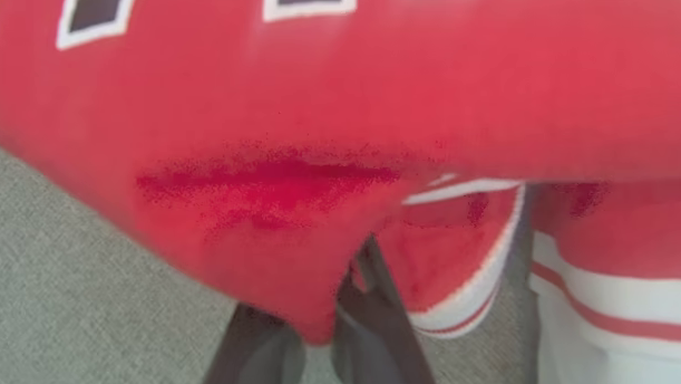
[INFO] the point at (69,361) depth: 0.187m
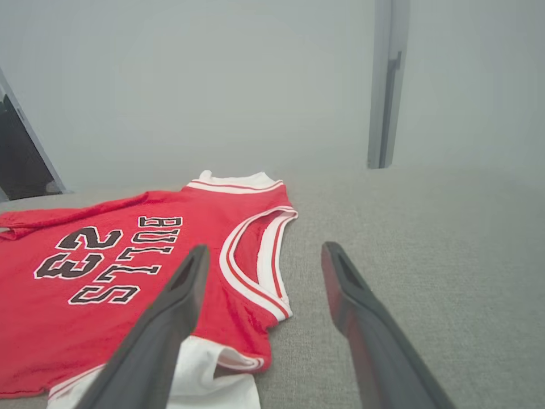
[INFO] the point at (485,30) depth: 0.602m
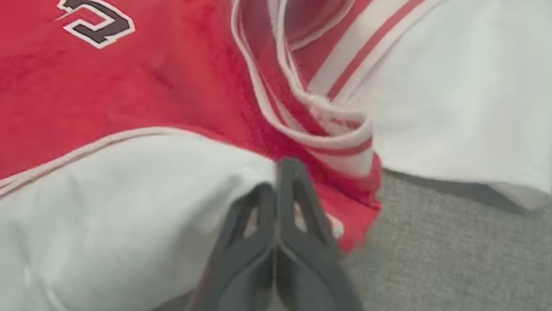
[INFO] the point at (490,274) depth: 0.158m
